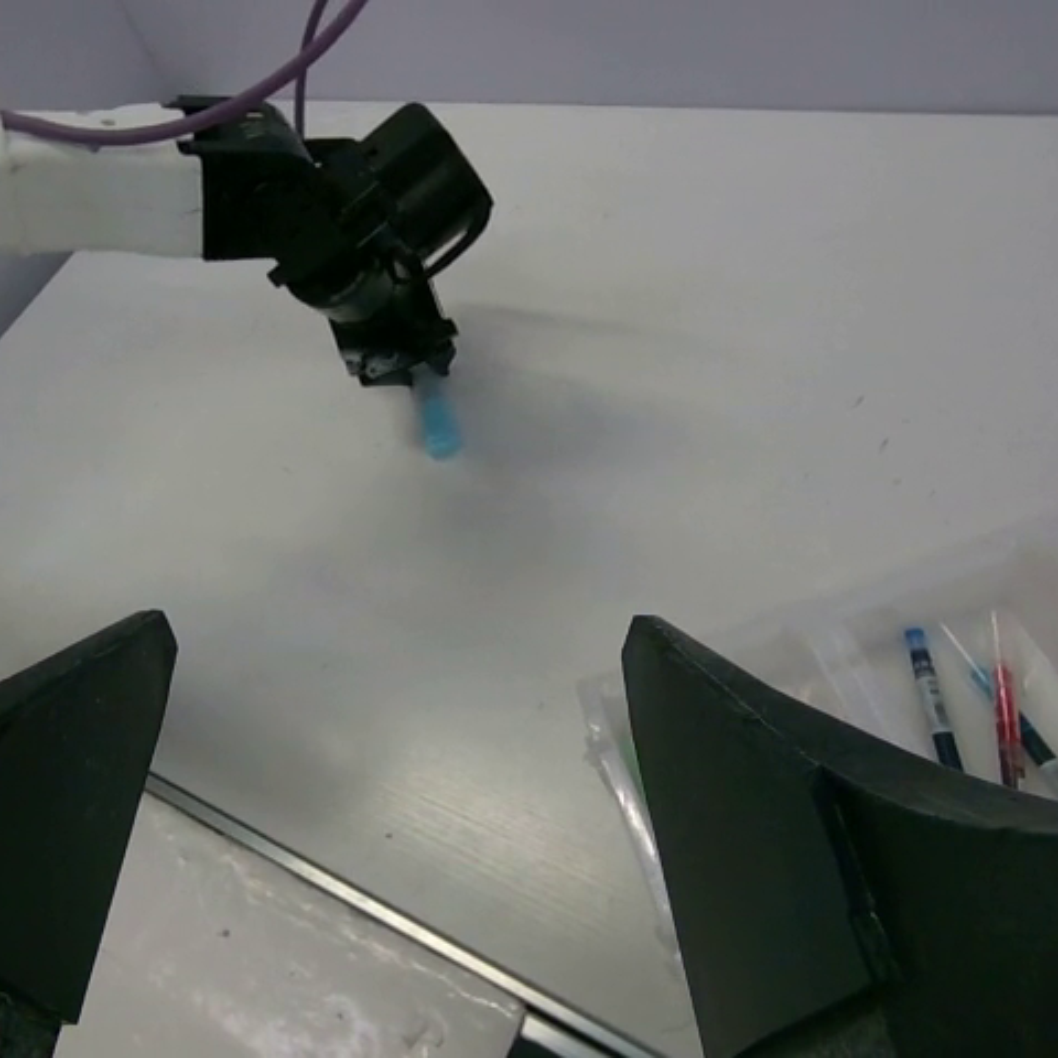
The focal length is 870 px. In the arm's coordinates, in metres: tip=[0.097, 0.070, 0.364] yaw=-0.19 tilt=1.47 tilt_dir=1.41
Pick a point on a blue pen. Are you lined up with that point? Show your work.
Blue pen: pixel (944, 739)
Spot straight below the gripper: (641, 944)
Offset right in the picture ≈ 0.161 m
Offset up in the picture ≈ 0.085 m
Picture right, in the arm's axes = (cos(yaw), sin(yaw)) = (cos(-0.19), sin(-0.19)) = (0.982, -0.189)
Picture up, in the arm's axes = (-sin(yaw), cos(yaw)) = (0.189, 0.982)
Move = offset right * picture right + offset up * picture up = 0.161 * (0.982, -0.189) + 0.085 * (0.189, 0.982) = (0.174, 0.053) m
New position = tip + move = (0.097, 0.070) + (0.174, 0.053) = (0.271, 0.123) m
Distance to move = sqrt(0.174^2 + 0.053^2) = 0.182 m
Lined up (within 0.02 m)? 0.182 >= 0.02, so no
